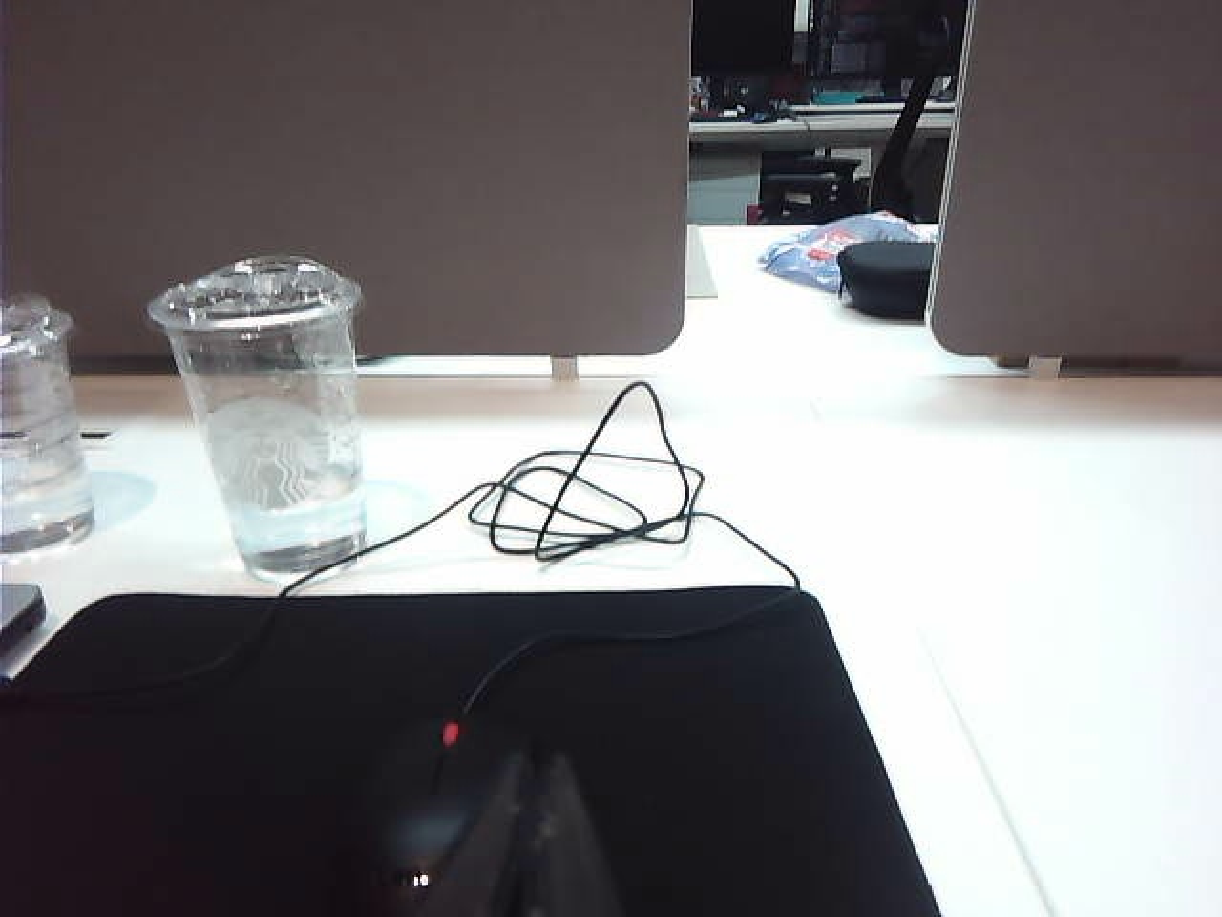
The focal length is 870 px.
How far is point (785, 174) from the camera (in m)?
3.508
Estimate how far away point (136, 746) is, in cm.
33.8
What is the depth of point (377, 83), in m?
0.644
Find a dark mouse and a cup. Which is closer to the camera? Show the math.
Dark mouse: pixel (434, 812), depth ≈ 27.4 cm
Cup: pixel (256, 329), depth ≈ 39.4 cm
Comparison: 27.4 < 39.4
Answer: dark mouse
